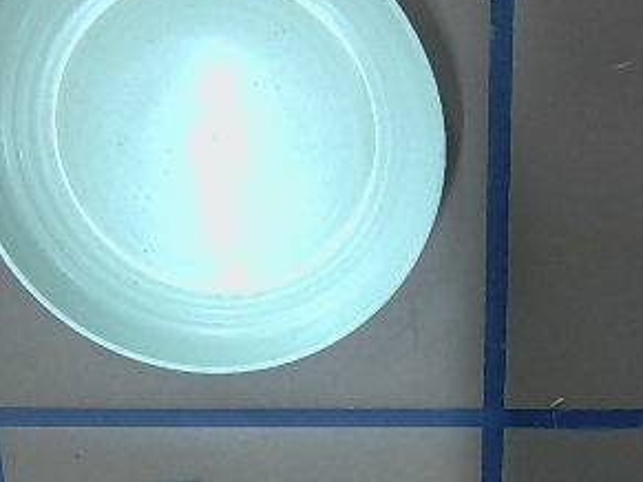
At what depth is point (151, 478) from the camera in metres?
0.51

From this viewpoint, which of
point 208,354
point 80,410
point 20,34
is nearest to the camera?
point 20,34

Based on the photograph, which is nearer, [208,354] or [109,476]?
[208,354]

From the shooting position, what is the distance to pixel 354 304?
17.67 inches

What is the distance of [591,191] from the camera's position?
1.446ft

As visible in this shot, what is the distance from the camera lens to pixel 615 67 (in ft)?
1.39

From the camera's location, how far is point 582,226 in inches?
17.57

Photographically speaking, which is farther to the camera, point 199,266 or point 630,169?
point 199,266

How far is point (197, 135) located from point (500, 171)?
0.13 metres

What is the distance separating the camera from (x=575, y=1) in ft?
1.37

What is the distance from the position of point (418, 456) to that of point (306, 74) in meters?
0.19

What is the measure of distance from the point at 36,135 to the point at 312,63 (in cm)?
12.1

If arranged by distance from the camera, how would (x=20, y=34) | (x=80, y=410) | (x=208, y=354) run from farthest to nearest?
(x=80, y=410)
(x=208, y=354)
(x=20, y=34)

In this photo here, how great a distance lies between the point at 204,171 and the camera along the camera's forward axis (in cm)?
45.3

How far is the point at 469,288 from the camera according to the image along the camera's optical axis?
0.46 meters

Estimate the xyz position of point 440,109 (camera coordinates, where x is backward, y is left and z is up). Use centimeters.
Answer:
(-41.9, -4.9, 5.4)

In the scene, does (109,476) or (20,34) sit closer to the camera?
(20,34)

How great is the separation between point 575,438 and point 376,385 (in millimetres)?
97

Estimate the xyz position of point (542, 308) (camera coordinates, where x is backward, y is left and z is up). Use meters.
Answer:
(-0.460, -0.100, -0.030)

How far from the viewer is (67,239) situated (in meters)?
0.46

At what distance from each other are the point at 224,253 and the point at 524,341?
141 millimetres

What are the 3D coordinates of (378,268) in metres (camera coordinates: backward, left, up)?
(-0.444, -0.025, -0.012)

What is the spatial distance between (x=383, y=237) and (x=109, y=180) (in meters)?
0.12
